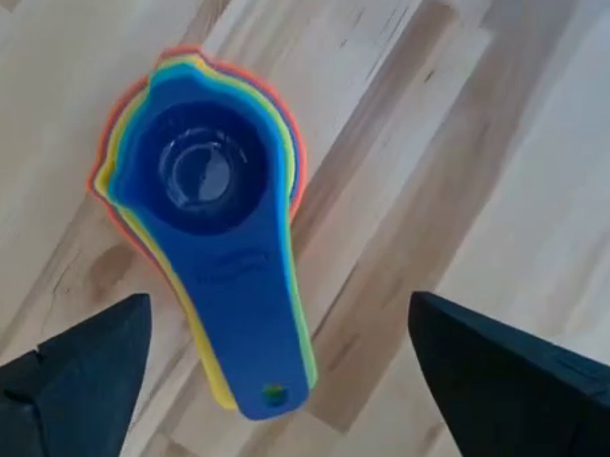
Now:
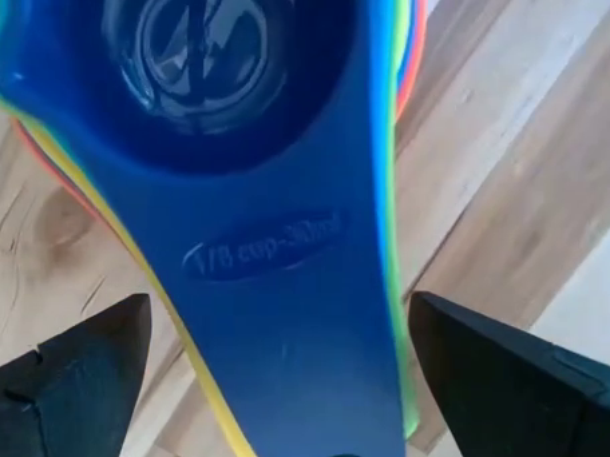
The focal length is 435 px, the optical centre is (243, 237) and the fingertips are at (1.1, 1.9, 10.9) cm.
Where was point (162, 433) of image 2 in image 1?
[163, 420]
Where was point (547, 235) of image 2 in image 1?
[406, 281]
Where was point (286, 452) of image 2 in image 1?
[244, 381]
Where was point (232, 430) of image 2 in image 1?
[216, 378]
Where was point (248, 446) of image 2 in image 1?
[226, 386]
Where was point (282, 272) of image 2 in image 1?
[239, 278]
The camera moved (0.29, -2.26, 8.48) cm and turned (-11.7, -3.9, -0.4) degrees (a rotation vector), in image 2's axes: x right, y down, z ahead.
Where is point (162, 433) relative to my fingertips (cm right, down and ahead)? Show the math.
In image 1: (163, 420)
Lens distortion: small
With the camera's turn undone = (163, 420) rotated by (11.7, 3.9, 0.4) degrees = (196, 321)
Shift in y = 321 − 433 = -112 px
Pixels from centre = 321 − 237 = 84 px
Depth = (focal length × move down − pixels from centre × move ahead) / shift = (435 × (-2.26) − 84 × 8.48) / (-112) = (-983.1 − 712.32) / (-112) = -1695.42 / (-112) = 15.1 cm
Right of the camera = (x − centre x) × depth / focal length = (162 − 243) × 15.1 / 435 = -2.8 cm
Down from the camera = (y − centre y) × depth / focal length = (433 − 237) × 15.1 / 435 = 6.8 cm
Offset = (right, down, depth) − fingertips = (-2.8, 6.8, 15.1) − (1.1, 1.9, 10.9) = (-3.9, 4.9, 4.2) cm
Between the fingers? no
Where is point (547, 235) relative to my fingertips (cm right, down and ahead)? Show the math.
In image 1: (406, 281)
Lens distortion: small
With the camera's turn undone = (406, 281) rotated by (11.7, 3.9, 0.4) degrees = (441, 193)
Shift in x = 441 − 547 = -106 px
Pixels from centre = 441 − 243 = 198 px
Depth = (focal length × move right − pixels from centre × move ahead) / shift = (435 × 0.29 − 198 × 8.48) / (-106) = (126.15 − 1679.04) / (-106) = -1552.89 / (-106) = 14.6 cm
Right of the camera = (x − centre x) × depth / focal length = (547 − 243) × 14.6 / 435 = 10.2 cm
Down from the camera = (y − centre y) × depth / focal length = (235 − 237) × 14.6 / 435 = -0.1 cm
Offset = (right, down, depth) − fingertips = (10.2, -0.1, 14.6) − (1.1, 1.9, 10.9) = (9.1, -2.0, 3.7) cm
Between the fingers? no
